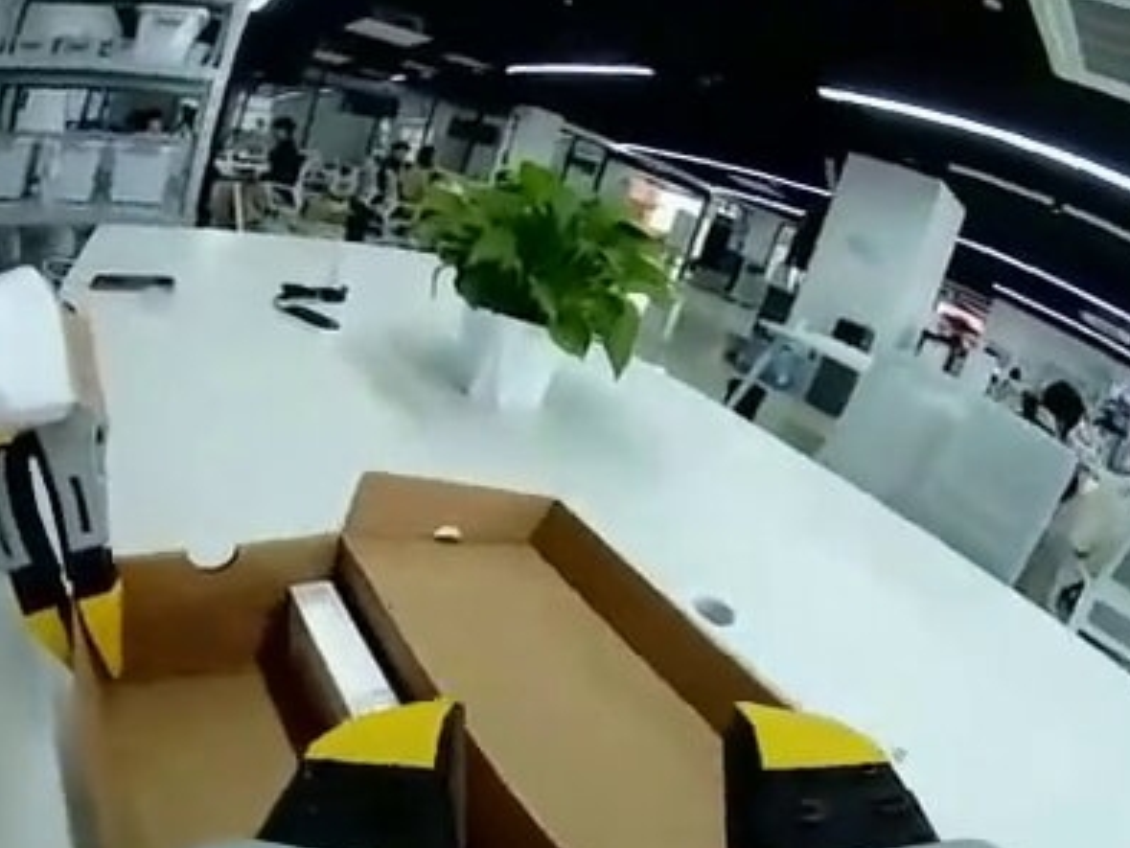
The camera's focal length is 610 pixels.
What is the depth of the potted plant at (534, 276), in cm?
79.8
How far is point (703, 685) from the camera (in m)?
0.32
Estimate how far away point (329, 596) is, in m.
0.31
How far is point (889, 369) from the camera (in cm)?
106.9
